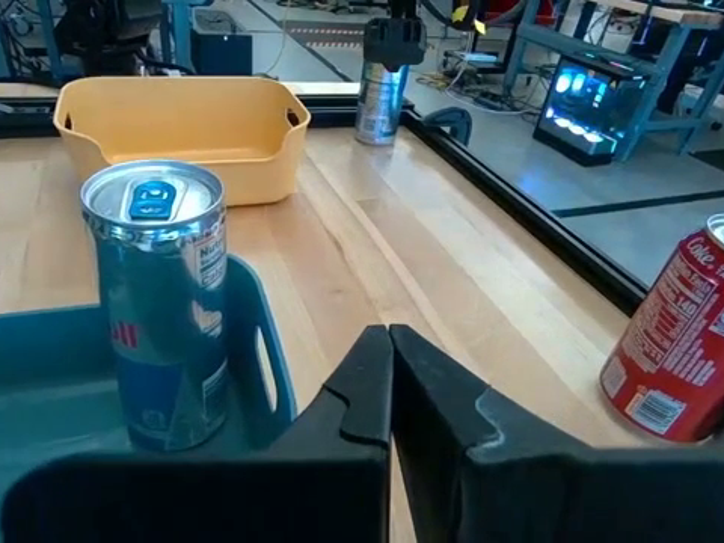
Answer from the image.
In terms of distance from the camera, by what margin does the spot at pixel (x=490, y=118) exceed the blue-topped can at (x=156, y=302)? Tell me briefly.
Approximately 336.2 cm.
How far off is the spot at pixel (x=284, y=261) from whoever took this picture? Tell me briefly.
38.9 cm from the camera.
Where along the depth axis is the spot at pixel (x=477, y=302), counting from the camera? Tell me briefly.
Depth: 37.7 cm.
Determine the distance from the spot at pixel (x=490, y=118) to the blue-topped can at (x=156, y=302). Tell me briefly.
Estimated: 368.1 cm.
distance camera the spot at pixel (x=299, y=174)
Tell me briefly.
That's 52.0 cm.
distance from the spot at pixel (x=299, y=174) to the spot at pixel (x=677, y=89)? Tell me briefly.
Somewhere around 363.2 cm.
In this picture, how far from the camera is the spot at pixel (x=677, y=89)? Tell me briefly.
The spot at pixel (x=677, y=89) sits about 325.1 cm away.
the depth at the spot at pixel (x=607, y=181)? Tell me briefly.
Roughly 284.0 cm.
